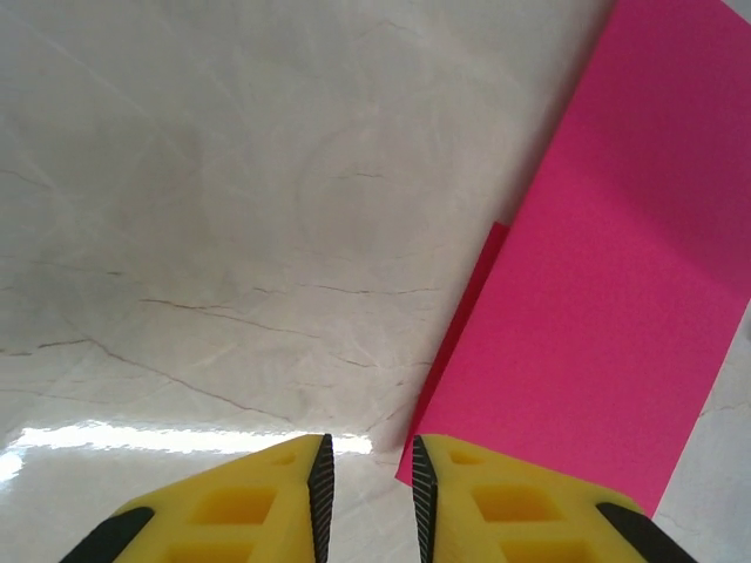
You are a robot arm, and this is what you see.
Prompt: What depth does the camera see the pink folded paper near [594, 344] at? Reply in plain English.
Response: The photo places the pink folded paper near [594, 344] at a depth of 171 mm.

